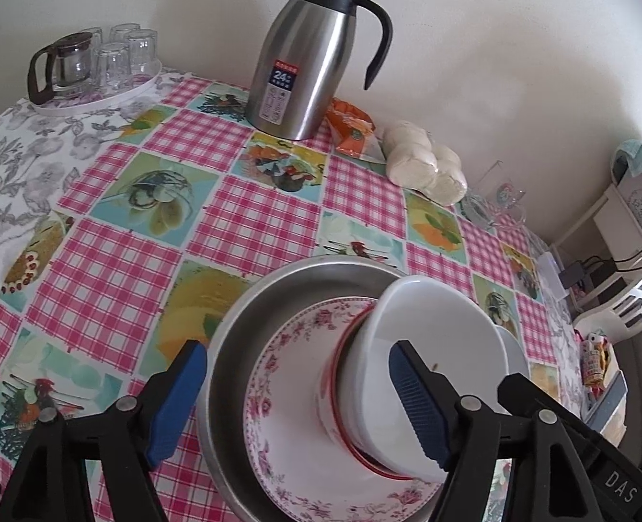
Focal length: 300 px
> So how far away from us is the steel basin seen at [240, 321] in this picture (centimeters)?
17.9
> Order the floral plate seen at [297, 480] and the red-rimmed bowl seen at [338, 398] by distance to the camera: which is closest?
red-rimmed bowl
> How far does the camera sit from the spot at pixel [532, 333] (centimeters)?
40.0
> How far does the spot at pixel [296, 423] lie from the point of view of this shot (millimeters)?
184
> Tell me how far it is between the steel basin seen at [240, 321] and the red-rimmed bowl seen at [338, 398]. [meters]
0.080
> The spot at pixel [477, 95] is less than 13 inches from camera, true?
no
